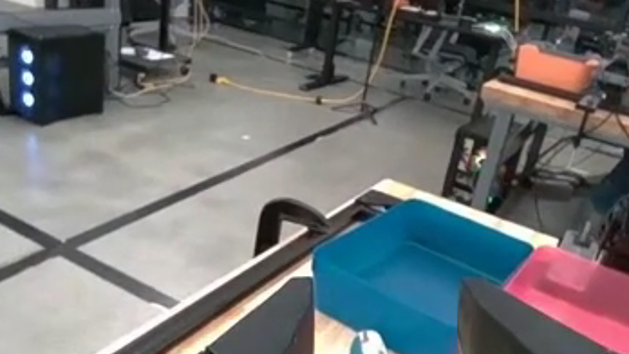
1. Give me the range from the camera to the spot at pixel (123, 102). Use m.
Approximately 3.82 m
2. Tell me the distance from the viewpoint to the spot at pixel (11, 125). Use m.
Approximately 3.21 m
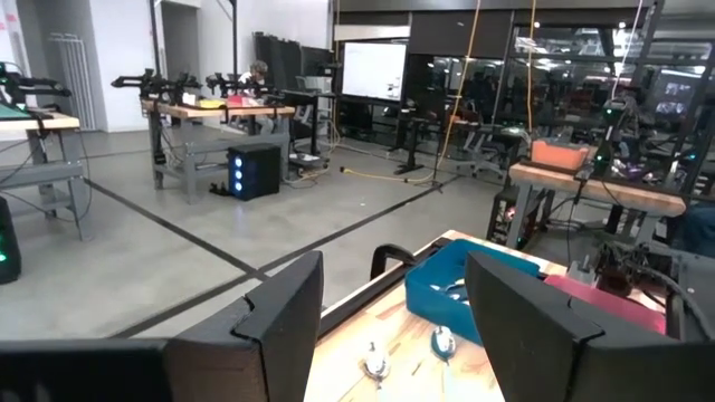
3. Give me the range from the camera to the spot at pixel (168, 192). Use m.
Approximately 3.53 m
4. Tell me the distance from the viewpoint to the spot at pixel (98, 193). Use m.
Approximately 3.35 m
